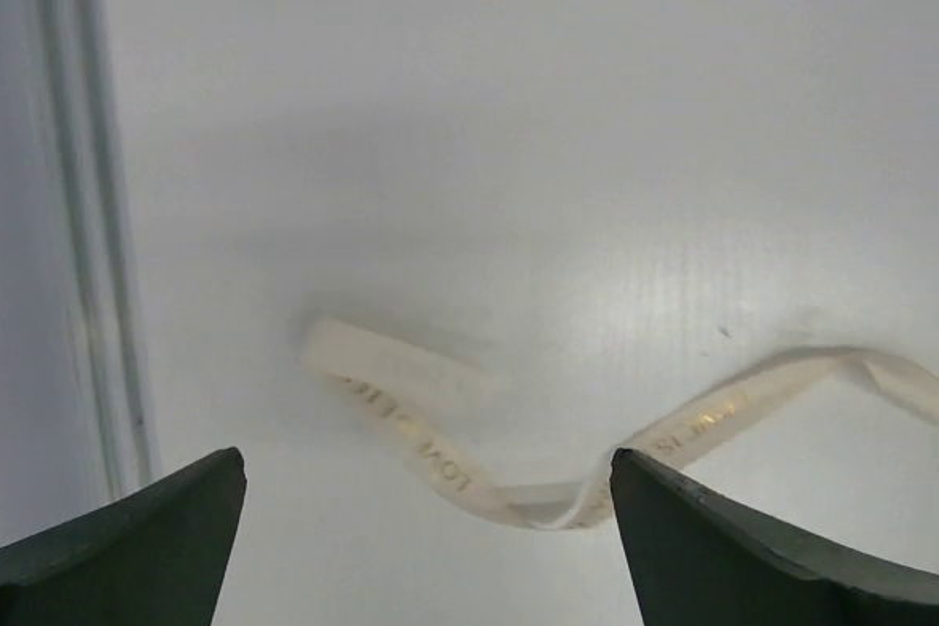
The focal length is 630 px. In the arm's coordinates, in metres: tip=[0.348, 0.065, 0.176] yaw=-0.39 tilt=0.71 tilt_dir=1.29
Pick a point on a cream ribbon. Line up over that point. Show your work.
Cream ribbon: pixel (359, 362)
Where the gripper would land: (463, 368)
Offset right in the image ≈ -0.052 m
Offset up in the image ≈ 0.003 m
Image right, in the arm's axes = (cos(yaw), sin(yaw)) = (cos(-0.39), sin(-0.39)) = (0.925, -0.380)
Image up, in the arm's axes = (-sin(yaw), cos(yaw)) = (0.380, 0.925)
Move = offset right × image right + offset up × image up = -0.052 × (0.925, -0.380) + 0.003 × (0.380, 0.925) = (-0.047, 0.023) m
Target = tip + move = (0.348, 0.065) + (-0.047, 0.023) = (0.301, 0.088) m
Distance to move = √((-0.047)² + 0.023²) = 0.052 m
Lined up to begin with (within 0.02 m)? 0.052 ≥ 0.02, so no
